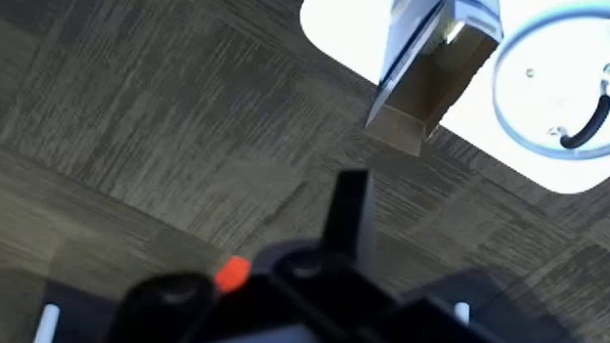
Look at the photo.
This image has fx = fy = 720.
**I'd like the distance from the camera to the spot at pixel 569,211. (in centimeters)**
I'd say 157.9 centimeters.

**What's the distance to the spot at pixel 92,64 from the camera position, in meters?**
Approximately 1.557 meters.

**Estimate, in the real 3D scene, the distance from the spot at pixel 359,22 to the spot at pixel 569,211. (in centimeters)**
About 111.0 centimeters, straight-line.

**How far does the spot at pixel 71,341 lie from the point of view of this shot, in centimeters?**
It's about 225.1 centimeters away.

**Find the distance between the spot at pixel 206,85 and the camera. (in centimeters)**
About 153.7 centimeters from the camera.

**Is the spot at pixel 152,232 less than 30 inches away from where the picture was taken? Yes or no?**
No

